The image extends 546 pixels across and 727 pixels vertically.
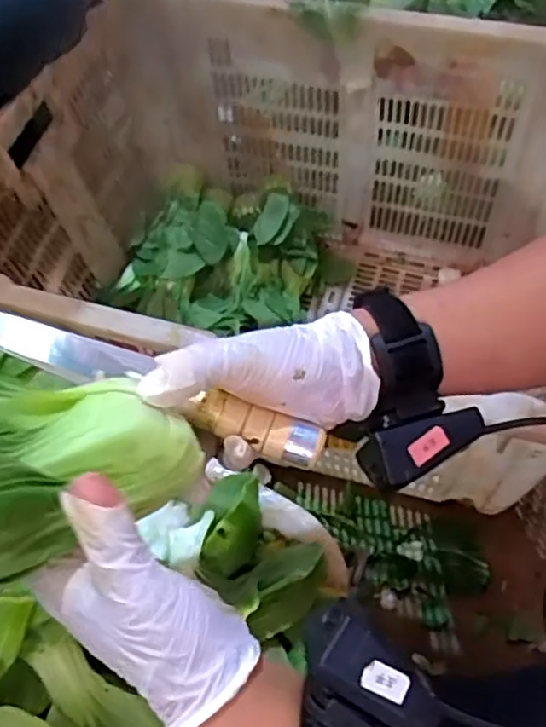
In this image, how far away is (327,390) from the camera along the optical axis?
0.344 metres

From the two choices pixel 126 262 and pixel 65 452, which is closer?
pixel 65 452

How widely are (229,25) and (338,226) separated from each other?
336 millimetres

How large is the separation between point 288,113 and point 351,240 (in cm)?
21.3

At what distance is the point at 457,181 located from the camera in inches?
35.75

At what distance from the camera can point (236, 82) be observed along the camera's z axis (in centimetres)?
88.5

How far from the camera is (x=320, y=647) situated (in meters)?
0.292

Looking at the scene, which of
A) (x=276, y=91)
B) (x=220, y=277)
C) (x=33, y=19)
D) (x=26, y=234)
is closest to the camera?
(x=33, y=19)

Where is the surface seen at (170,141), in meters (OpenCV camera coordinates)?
(-0.151, -0.331, 0.988)

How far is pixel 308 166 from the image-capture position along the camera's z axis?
3.190 feet

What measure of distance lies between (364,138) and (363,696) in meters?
0.761

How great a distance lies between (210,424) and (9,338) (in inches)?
4.53

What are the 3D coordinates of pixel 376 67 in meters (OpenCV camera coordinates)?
(0.125, -0.355, 0.788)

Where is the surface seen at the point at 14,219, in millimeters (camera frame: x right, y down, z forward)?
(-288, -162, 753)

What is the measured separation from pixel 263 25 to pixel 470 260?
44.2 cm

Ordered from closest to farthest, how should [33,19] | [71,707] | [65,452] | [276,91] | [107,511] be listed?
1. [107,511]
2. [65,452]
3. [71,707]
4. [33,19]
5. [276,91]

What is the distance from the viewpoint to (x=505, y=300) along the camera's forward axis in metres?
0.367

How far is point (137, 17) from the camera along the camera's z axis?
2.668 ft

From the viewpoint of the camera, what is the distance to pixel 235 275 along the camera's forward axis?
95.9cm

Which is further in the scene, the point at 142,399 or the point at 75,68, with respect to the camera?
the point at 75,68

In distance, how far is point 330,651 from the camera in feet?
0.947

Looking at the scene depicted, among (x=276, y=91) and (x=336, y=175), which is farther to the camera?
(x=336, y=175)

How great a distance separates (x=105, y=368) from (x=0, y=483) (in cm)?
11.0
